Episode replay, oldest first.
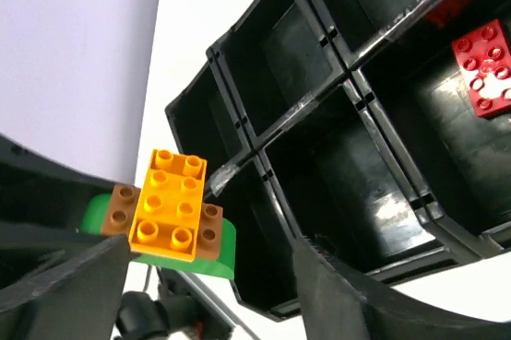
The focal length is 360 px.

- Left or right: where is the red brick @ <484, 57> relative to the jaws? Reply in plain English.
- That's right.
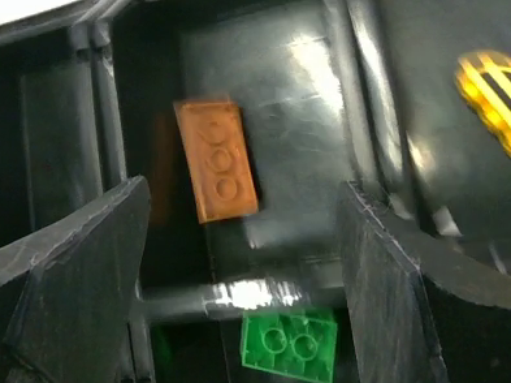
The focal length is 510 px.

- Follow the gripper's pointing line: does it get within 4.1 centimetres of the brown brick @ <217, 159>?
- No.
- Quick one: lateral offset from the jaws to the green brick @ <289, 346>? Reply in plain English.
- 2.1 centimetres to the right.
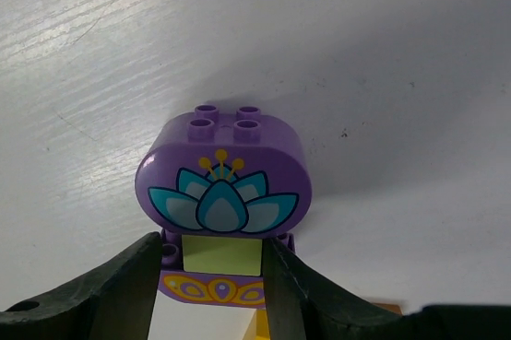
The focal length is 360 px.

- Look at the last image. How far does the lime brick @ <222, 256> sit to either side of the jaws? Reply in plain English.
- Something like 0.5 centimetres to the right.
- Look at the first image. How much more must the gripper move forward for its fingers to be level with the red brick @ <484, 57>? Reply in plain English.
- Around 17.3 centimetres to go.
